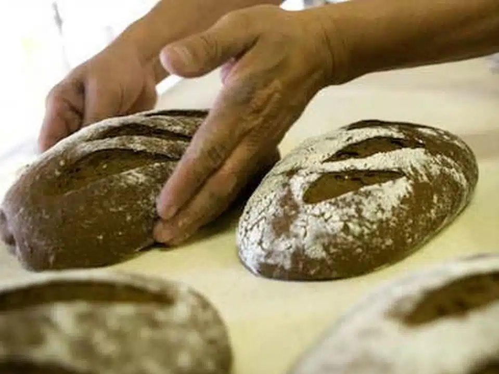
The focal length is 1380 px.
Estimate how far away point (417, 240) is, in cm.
103.0
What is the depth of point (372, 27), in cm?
112.6
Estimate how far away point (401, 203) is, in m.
1.028
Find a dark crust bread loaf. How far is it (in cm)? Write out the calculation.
Pixel: (355, 201)
Endpoints: (238, 247), (472, 154)
Size in the image = √((472 − 238)² + (247 − 154)²) = 252 px
True size ≈ 19.0 cm
Distance from the camera = focal length × true size / size in the image = 1380 × 19.0 / 252 = 104.0 cm
